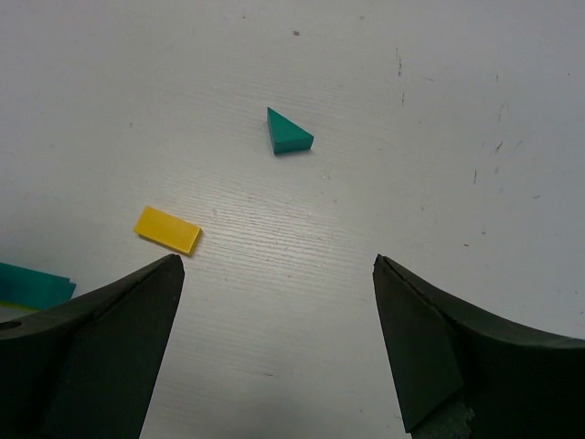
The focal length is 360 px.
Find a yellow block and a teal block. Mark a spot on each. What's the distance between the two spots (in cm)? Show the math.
Yellow block: pixel (157, 226), depth ~ 29.6 cm
Teal block: pixel (27, 288), depth ~ 25.3 cm
Difference in the image plane ~ 8.9 cm
Depth difference = 29.6 - 25.3 = 4.3 cm
Total distance = sqrt(difference in the image plane**2 + depth difference**2) = sqrt(8.9**2 + 4.3**2) = 9.9 cm
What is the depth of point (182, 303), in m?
0.29
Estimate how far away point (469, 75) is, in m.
0.37
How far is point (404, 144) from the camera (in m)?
0.34
